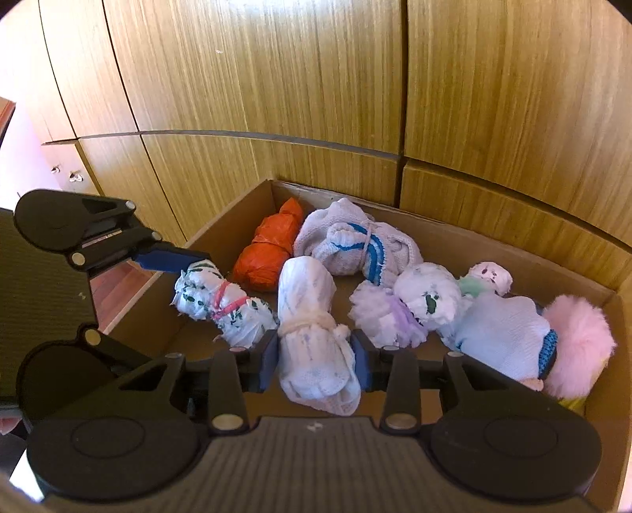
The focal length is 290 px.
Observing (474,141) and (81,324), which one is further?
(474,141)

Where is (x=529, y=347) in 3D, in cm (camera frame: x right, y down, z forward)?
(11.3, 3.9, 11.9)

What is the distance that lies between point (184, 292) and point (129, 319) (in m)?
0.05

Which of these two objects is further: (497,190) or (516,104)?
(497,190)

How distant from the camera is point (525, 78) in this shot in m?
0.12

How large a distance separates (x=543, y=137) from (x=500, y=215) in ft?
0.24

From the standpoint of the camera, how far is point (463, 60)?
0.13 m

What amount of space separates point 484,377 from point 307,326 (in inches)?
3.02

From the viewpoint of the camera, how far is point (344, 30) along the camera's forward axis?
14.8cm

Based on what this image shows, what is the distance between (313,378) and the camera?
0.381 feet

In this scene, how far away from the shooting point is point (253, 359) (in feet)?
0.32

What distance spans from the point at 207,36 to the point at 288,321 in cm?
25.6

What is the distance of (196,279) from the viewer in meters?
0.17

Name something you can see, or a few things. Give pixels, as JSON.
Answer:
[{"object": "cardboard box", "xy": [511, 251]}]

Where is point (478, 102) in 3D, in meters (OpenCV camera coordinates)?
(0.107, -0.114, 0.144)

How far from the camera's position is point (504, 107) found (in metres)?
0.14

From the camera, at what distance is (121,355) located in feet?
0.35

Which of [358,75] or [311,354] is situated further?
[358,75]
